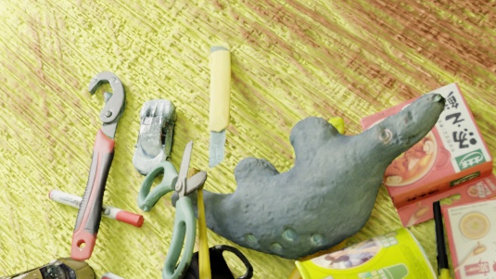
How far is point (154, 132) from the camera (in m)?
1.079
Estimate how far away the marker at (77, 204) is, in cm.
110.8
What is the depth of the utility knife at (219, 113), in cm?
105.0
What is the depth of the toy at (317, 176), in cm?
94.1
